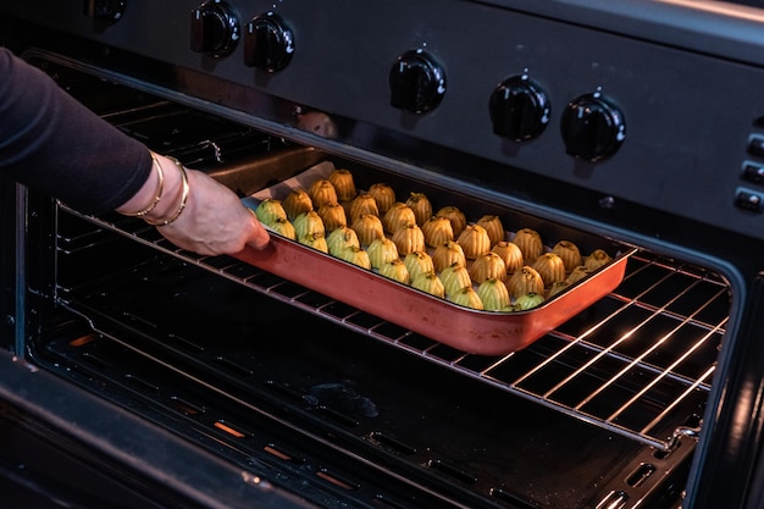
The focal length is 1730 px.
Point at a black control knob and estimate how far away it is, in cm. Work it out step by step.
Pixel: (592, 127)
Edges: (586, 94), (598, 160)
Size in the image = √((598 − 586)² + (160 − 94)²) = 67 px
Real size ≈ 5.3 cm
Distance = focal length × real size / size in the image = 1730 × 5.3 / 67 = 136.9 cm
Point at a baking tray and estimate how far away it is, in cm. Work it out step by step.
Pixel: (426, 304)
Edges: (239, 253), (602, 297)
Size in the image = √((602 − 239)² + (297 − 253)²) = 366 px
Real size ≈ 34.6 cm
Distance = focal length × real size / size in the image = 1730 × 34.6 / 366 = 163.5 cm
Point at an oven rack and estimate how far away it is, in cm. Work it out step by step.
Pixel: (566, 365)
Edges: (59, 204), (713, 370)
Size in the image = √((713 − 59)² + (370 − 204)²) = 675 px
Real size ≈ 67.9 cm
Distance = focal length × real size / size in the image = 1730 × 67.9 / 675 = 174.0 cm
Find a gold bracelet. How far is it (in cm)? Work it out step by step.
Pixel: (182, 198)
Edges: (166, 225), (184, 169)
Size in the image = √((184 − 166)² + (225 − 169)²) = 59 px
Real size ≈ 5.4 cm
Distance = focal length × real size / size in the image = 1730 × 5.4 / 59 = 158.3 cm
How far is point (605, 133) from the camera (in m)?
1.37
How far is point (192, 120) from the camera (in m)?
1.91
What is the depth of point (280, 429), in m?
1.75
